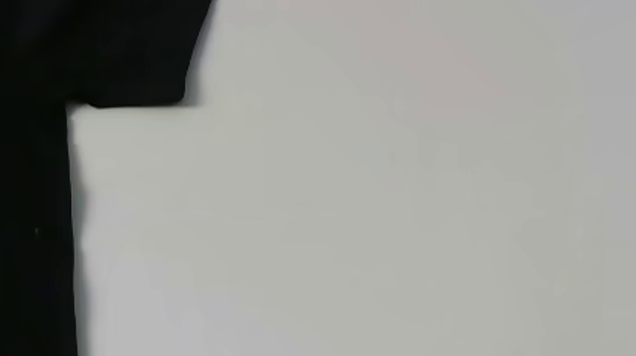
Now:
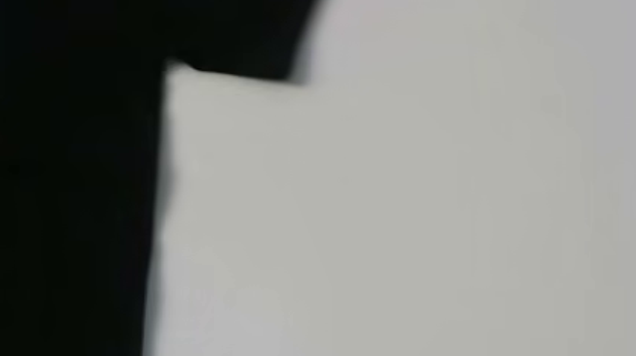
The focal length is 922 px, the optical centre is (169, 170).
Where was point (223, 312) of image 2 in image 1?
[152, 300]
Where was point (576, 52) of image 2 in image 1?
[432, 49]
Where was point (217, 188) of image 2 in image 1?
[130, 197]
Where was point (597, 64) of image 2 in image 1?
[453, 55]
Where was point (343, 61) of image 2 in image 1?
[230, 82]
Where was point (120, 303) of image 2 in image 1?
[49, 307]
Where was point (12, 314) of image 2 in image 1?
out of view
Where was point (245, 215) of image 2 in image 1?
[160, 215]
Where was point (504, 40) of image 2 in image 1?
[368, 48]
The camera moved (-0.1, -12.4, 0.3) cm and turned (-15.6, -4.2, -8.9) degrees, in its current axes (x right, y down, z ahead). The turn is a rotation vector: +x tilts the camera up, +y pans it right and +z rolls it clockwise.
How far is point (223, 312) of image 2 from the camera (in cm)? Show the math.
Same point in image 1: (152, 300)
Lens distortion: small
With the camera's turn undone = (152, 300) rotated by (15.6, 4.2, 8.9) degrees = (219, 49)
Parallax in y = 49 - 312 = -263 px
Pixels from centre = 49 - 170 = -121 px
Depth = (focal length * move down - pixels from centre * move ahead) / parallax = (922 * (-12.4) - (-121) * 0.3) / (-263) = (-11432.8 - (-36.3)) / (-263) = -11396.5 / (-263) = 43.3 cm
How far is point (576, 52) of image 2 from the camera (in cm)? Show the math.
Same point in image 1: (432, 49)
Lens distortion: small
With the camera's turn undone = (432, 49) rotated by (15.6, 4.2, 8.9) degrees = (567, -175)
Parallax in y = -175 - 52 = -227 px
Pixels from centre = -175 - 170 = -345 px
Depth = (focal length * move down - pixels from centre * move ahead) / parallax = (922 * (-12.4) - (-345) * 0.3) / (-227) = (-11432.8 - (-103.5)) / (-227) = -11329.3 / (-227) = 49.9 cm
